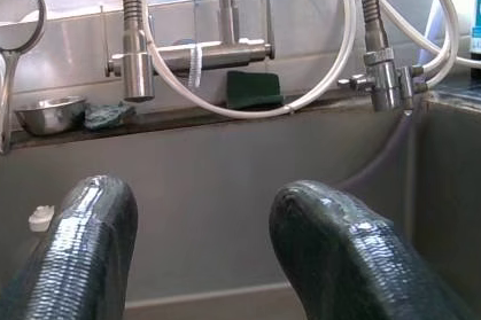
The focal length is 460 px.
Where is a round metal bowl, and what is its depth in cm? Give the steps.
Location: (47, 117)
Opposite edges: (20, 122), (83, 110)
Size in the image = sqrt((83 - 20)^2 + (122 - 110)^2) = 64 px
Actual size ≈ 7.0 cm
Distance = focal length * actual size / size in the image = 460 * 7.0 / 64 = 50.3 cm
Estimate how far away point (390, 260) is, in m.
0.065
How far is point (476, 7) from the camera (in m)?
0.495
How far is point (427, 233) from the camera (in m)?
0.508
